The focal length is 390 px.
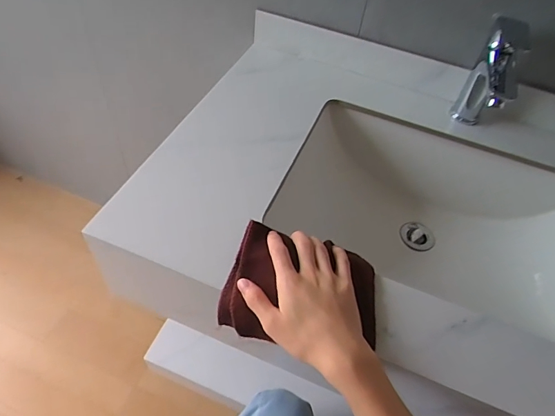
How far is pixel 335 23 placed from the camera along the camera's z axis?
67.6cm

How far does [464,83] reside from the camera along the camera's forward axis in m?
0.617

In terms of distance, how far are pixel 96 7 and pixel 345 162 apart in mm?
633

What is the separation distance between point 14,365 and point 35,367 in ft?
0.187

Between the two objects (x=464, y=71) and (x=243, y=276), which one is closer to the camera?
(x=243, y=276)

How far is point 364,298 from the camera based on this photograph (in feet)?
1.349

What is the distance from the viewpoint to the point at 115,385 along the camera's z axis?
1.077m

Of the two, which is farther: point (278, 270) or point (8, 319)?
point (8, 319)

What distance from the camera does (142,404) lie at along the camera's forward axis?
3.429 ft

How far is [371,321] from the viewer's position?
1.321 feet

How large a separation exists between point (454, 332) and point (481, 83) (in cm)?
37.6

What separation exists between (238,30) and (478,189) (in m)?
0.517

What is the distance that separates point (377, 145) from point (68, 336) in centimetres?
101.8

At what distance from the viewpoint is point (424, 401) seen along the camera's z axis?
0.402 metres

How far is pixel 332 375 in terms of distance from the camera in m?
0.339

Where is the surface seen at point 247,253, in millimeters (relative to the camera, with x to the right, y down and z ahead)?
(-33, 50, 434)

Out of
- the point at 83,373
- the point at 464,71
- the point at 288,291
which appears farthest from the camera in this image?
the point at 83,373

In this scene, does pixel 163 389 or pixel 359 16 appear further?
pixel 163 389

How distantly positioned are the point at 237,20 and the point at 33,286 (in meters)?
1.013

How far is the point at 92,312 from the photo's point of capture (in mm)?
1167

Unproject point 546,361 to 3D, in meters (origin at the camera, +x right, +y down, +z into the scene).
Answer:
(0.291, 0.166, 0.424)

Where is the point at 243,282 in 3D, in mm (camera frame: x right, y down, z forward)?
(-35, 77, 408)

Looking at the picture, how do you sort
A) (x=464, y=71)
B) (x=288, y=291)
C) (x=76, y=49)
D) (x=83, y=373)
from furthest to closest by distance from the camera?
(x=83, y=373) → (x=76, y=49) → (x=464, y=71) → (x=288, y=291)
